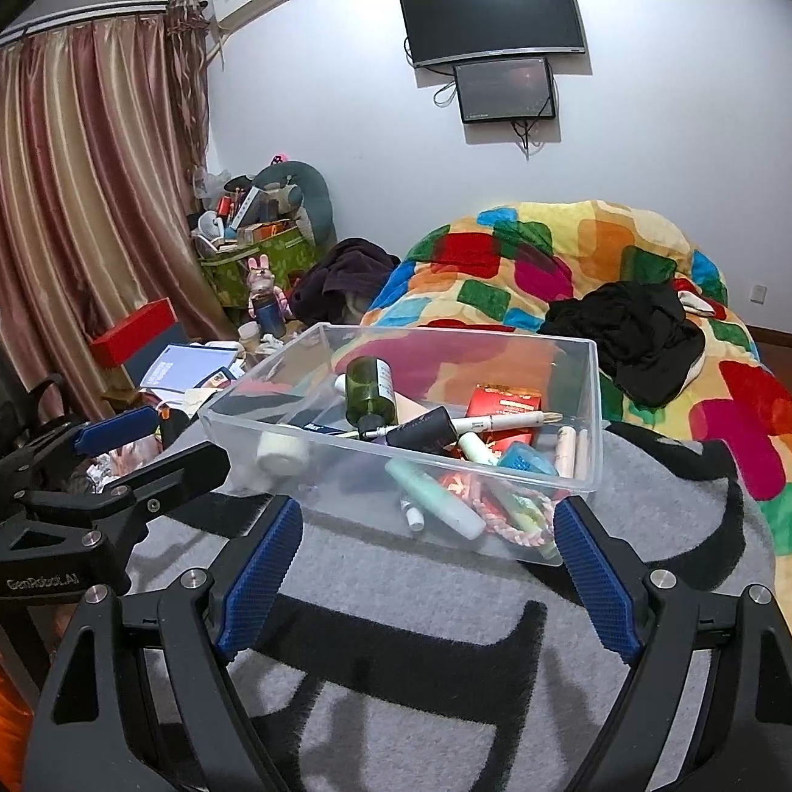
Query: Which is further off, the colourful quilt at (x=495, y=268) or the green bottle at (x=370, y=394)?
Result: The colourful quilt is further away.
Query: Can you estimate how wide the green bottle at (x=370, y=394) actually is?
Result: I'd say 4.0 cm.
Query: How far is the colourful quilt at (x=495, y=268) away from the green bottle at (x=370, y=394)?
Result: About 58.4 cm.
